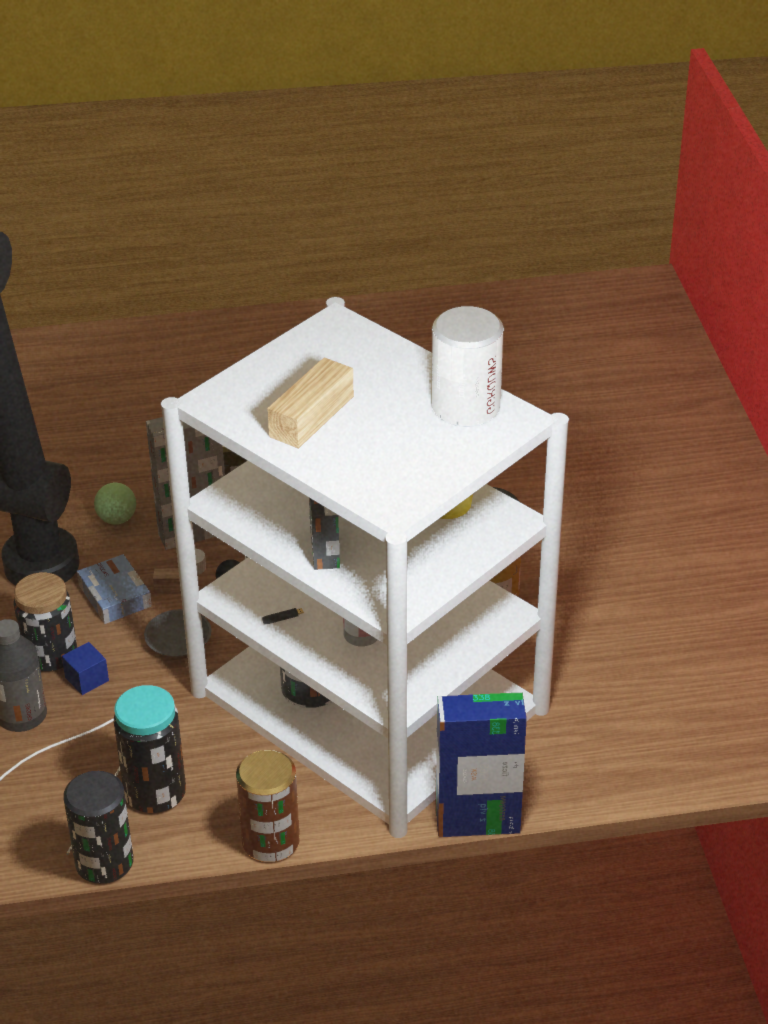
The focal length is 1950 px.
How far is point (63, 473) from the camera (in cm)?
249.7
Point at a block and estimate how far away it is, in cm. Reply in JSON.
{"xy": [166, 581], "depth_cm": 253.7}
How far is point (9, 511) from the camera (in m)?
2.494
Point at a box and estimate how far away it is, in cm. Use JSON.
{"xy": [480, 764], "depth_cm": 215.8}
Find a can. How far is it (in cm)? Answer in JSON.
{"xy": [98, 826], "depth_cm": 212.1}
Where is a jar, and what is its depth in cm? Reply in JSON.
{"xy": [149, 749], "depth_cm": 219.0}
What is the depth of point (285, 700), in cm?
238.0
